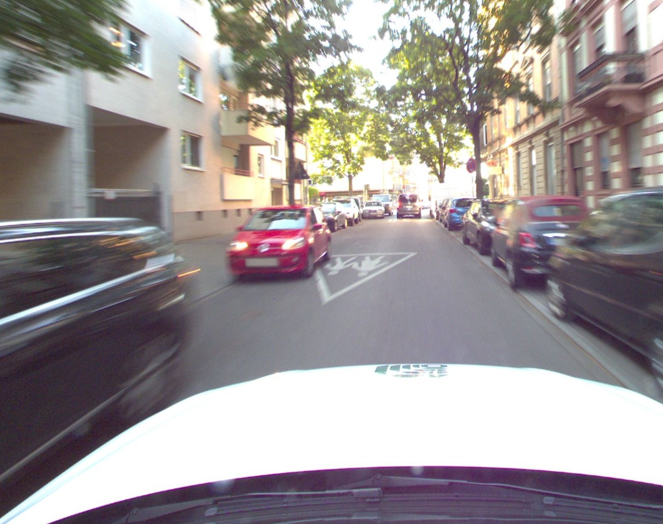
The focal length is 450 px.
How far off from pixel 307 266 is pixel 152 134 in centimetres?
1031

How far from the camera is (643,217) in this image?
3.39m

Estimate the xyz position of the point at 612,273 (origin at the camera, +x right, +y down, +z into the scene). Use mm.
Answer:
(2402, 120, 3531)

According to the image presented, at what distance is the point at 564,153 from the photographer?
16697 mm

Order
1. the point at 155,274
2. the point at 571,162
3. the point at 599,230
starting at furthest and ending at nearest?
the point at 571,162
the point at 599,230
the point at 155,274

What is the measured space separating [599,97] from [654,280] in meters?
10.4

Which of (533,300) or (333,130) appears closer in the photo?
(533,300)

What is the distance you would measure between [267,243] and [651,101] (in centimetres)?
1025

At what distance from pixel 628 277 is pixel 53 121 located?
40.9ft

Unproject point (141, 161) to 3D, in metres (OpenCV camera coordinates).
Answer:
(-6.52, -3.57, 16.59)

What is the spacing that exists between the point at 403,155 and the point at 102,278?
106 feet

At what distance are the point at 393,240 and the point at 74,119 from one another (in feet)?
33.0

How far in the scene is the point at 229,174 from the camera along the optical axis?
75.4ft

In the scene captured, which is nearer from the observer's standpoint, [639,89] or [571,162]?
[639,89]

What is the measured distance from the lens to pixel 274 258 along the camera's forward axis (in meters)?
8.89

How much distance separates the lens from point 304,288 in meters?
8.22

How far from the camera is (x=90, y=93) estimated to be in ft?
41.0

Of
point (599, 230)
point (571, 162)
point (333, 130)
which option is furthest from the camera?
point (333, 130)

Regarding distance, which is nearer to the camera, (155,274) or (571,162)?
(155,274)

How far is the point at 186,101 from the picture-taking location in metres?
17.4

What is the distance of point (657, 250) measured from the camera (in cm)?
300

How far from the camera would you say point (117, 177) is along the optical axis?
16.8 m

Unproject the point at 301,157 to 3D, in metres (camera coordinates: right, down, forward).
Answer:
(-1.98, -7.32, 31.79)
